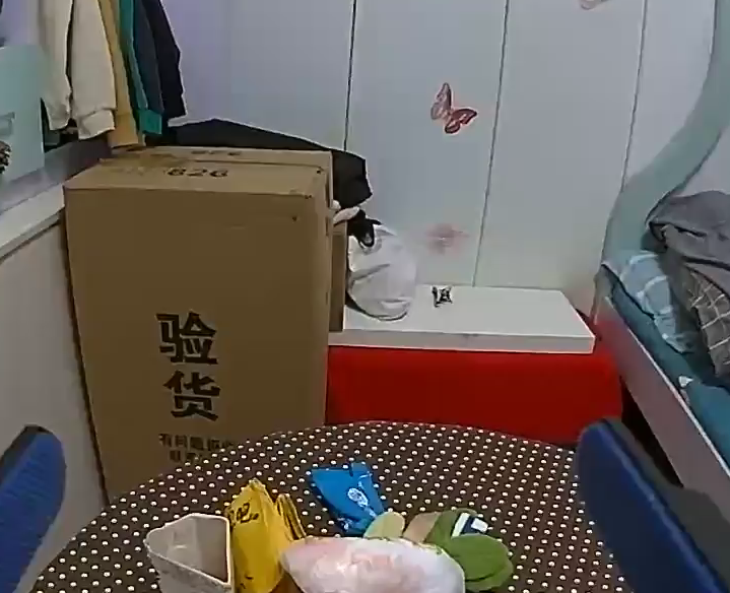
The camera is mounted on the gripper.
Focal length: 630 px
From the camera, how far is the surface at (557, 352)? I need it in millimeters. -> 1527 mm or so.
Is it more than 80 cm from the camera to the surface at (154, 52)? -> Yes
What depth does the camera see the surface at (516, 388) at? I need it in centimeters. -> Depth: 151.2 cm.
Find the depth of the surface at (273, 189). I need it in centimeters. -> Depth: 97.5 cm.
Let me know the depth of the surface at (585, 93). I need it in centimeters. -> 158.1 cm from the camera.
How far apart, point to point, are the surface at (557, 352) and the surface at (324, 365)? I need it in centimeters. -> Straight line: 67.2 cm.
